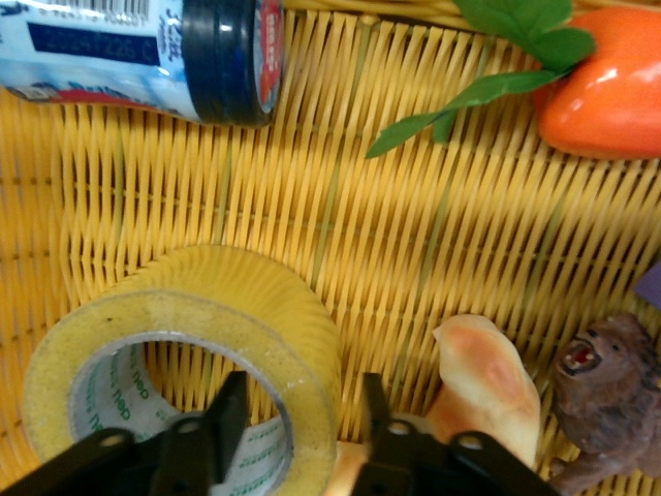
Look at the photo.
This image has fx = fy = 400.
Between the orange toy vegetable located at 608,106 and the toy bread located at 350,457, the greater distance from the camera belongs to the toy bread.
